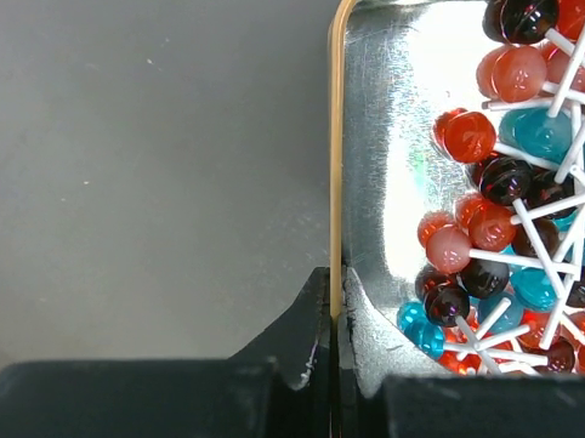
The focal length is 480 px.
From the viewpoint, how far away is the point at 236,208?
0.593 feet

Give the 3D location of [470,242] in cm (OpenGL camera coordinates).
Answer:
(5.4, -0.7, -14.0)

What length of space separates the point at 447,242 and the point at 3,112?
0.18m

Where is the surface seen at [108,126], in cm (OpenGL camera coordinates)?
(-6.9, 3.5, -18.4)

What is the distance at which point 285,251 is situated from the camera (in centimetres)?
18.1

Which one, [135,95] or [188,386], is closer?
[188,386]

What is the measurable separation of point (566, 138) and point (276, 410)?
11.7 centimetres

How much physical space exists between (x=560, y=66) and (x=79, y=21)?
0.16 metres

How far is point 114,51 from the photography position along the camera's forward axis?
17.4 centimetres

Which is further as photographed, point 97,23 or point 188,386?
point 97,23

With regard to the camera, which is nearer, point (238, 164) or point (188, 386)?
point (188, 386)

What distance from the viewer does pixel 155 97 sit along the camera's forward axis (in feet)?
0.57

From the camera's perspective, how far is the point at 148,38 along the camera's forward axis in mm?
169

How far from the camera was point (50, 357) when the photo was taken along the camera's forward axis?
0.23 meters

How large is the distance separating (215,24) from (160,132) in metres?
0.04

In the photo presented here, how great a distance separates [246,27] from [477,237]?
0.10 metres

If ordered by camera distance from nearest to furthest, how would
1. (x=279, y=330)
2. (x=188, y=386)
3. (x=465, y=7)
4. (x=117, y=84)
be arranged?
(x=188, y=386) → (x=279, y=330) → (x=465, y=7) → (x=117, y=84)

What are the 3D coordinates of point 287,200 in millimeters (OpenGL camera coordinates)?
(-2, 7, -174)

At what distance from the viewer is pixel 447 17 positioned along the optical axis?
0.410ft

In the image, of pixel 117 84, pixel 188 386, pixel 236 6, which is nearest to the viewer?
pixel 188 386

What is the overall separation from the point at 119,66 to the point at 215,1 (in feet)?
0.14

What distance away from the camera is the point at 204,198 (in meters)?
0.18

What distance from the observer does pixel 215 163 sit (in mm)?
177
